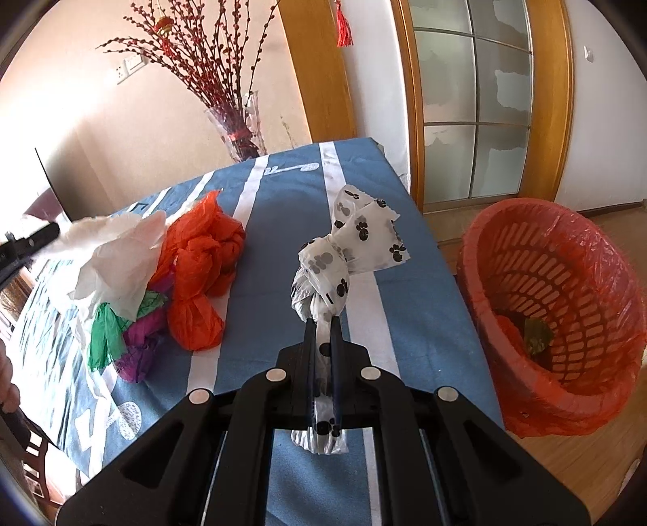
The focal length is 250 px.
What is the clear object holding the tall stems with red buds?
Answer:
A glass vase
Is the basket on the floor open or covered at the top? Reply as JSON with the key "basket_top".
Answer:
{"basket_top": "open"}
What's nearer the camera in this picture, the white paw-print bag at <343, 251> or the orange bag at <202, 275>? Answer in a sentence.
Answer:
Of the white paw-print bag at <343, 251> and the orange bag at <202, 275>, the shallower in depth is the white paw-print bag.
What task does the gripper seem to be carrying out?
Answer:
Picking up plastic bags, likely to bin them
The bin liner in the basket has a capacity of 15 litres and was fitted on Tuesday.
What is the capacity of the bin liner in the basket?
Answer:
15 litres
